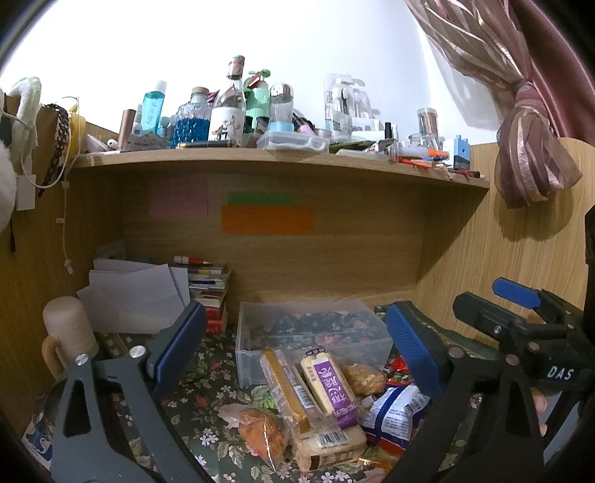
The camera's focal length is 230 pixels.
**Point (401,265) or the yellow snack bar @ (329,386): which one is nearer the camera? Tell me briefly.**
The yellow snack bar @ (329,386), by the look of it.

**What's the camera's distance to point (252,47)? Tell me briefly.**
Roughly 41.2 cm from the viewpoint.

**How far apart are the sticky notes @ (268,219) and point (401,265) in real space, point to point? Tell me briefly.**
Approximately 36.8 cm.

